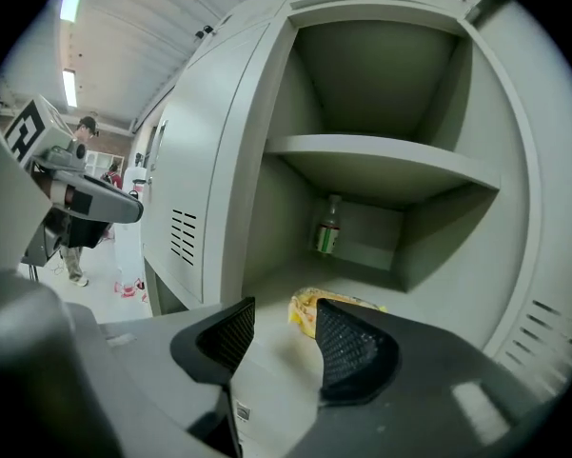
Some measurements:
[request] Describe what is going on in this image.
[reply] A gripper with two dark fingers faces an open grey-white cabinet holding a bottle and a yellow packet, with part of a robot arm and a person visible off to the left.
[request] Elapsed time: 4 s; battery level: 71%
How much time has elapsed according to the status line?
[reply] 4 seconds
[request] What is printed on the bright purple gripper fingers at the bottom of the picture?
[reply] The gripper fingers are black, not purple, and they have a ridged texture rather than any visible print.
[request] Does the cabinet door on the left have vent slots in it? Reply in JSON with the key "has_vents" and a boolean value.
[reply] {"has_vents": true}
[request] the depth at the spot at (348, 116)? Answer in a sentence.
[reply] The depth of the spot at (348, 116) is 0.347 m.
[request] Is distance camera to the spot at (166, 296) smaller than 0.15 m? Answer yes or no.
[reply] no
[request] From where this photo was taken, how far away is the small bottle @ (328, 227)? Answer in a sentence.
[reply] Judging by eye, the small bottle @ (328, 227) is 0.418 m from the camera.
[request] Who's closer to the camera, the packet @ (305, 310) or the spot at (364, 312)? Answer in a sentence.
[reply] In this photo, of the packet @ (305, 310) and the spot at (364, 312), the one closer to the camera is the spot at (364, 312).
